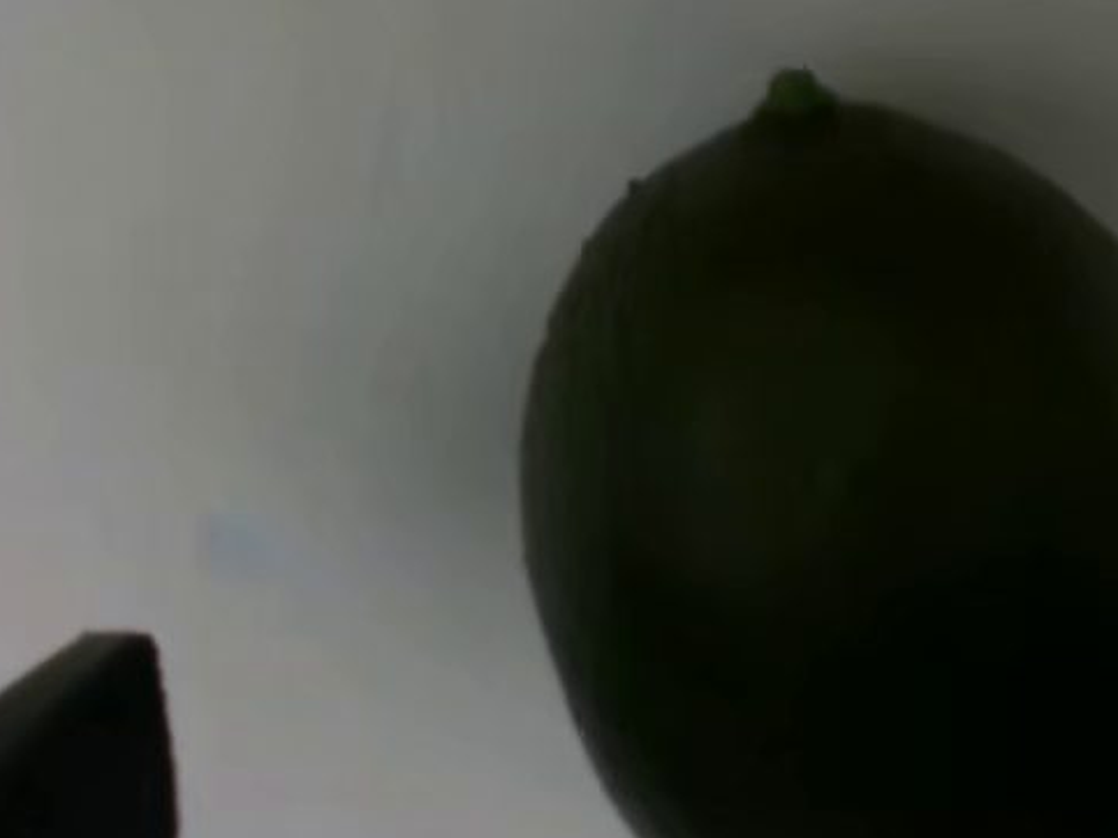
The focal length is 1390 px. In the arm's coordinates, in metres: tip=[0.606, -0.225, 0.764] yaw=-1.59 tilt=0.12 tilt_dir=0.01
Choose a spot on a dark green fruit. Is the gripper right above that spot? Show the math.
Dark green fruit: at (887, 494)
Where the gripper would land: (685, 446)
Gap right in the picture ≈ 0.013 m
Gap up in the picture ≈ 0.024 m (measured parallel to the ground, though from here the point appears below the landing spot)
Picture right, in the arm's axes = (cos(yaw), sin(yaw)) = (cos(-1.59), sin(-1.59)) = (-0.019, -1.000)
Picture up, in the arm's axes = (-sin(yaw), cos(yaw)) = (1.000, -0.019)
Move = gap right * picture right + gap up * picture up = 0.013 * (-0.019, -1.000) + 0.024 * (1.000, -0.019) = (0.024, -0.013) m
Goal = tip + move = (0.606, -0.225) + (0.024, -0.013) = (0.630, -0.238) m
Distance to move = sqrt(0.024^2 + (-0.013)^2) = 0.027 m
Lined up (within 0.02 m)? 0.027 >= 0.02, so no
